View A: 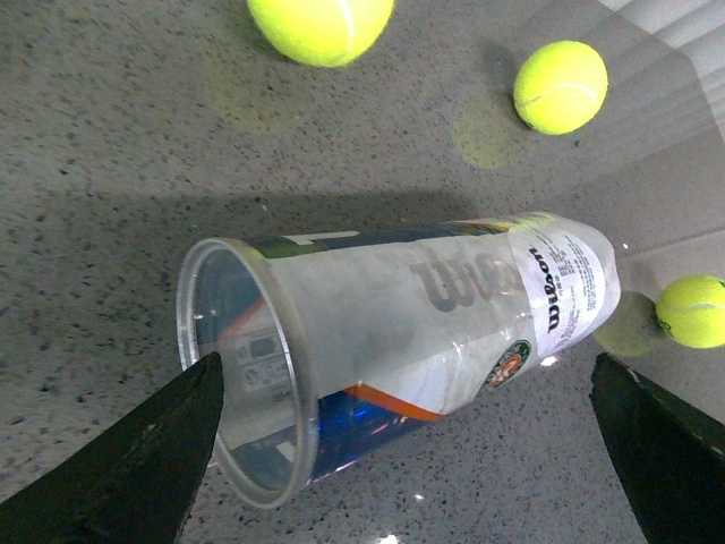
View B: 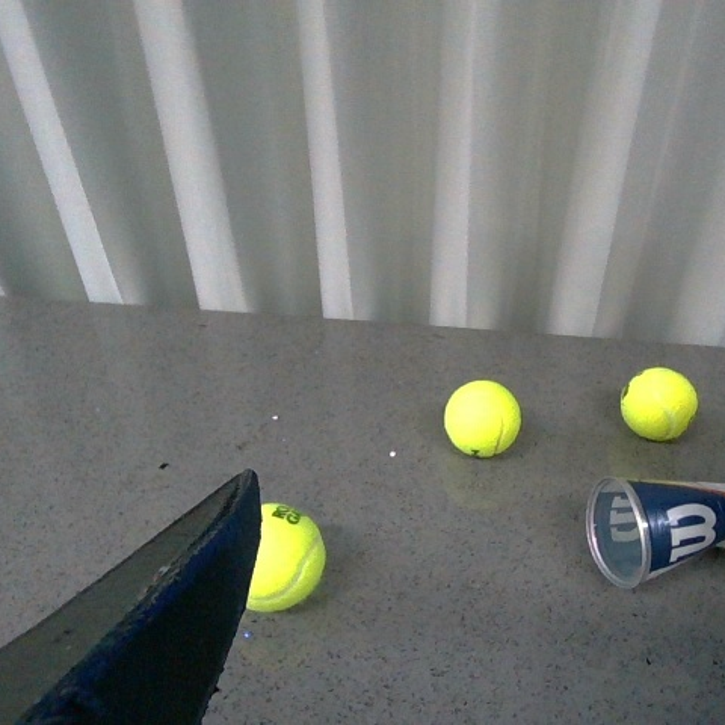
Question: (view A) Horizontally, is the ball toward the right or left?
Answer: right

